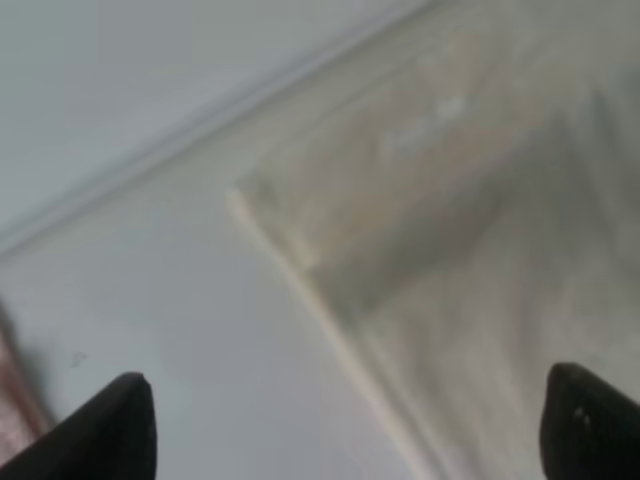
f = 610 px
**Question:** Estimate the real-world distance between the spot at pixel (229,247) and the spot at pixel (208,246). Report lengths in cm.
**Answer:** about 0.6 centimetres

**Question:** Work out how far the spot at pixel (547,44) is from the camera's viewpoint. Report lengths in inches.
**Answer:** about 7.1 inches

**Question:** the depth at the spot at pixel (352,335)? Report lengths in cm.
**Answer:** about 17.9 centimetres

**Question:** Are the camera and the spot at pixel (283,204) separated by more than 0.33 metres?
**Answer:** no

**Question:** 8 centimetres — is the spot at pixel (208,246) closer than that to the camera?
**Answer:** no

